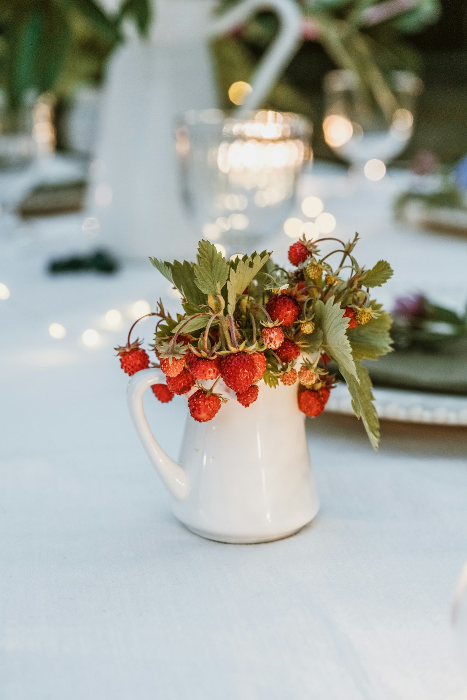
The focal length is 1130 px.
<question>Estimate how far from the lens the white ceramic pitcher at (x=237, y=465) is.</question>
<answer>22.4 inches or so.</answer>
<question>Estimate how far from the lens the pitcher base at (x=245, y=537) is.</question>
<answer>22.5 inches or so.</answer>
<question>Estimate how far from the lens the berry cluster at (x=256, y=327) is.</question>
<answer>21.8 inches or so.</answer>
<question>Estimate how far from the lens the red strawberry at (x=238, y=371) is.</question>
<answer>20.6 inches or so.</answer>
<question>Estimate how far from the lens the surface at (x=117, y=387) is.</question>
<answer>31.1 inches or so.</answer>
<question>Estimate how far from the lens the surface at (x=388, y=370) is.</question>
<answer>27.2 inches or so.</answer>
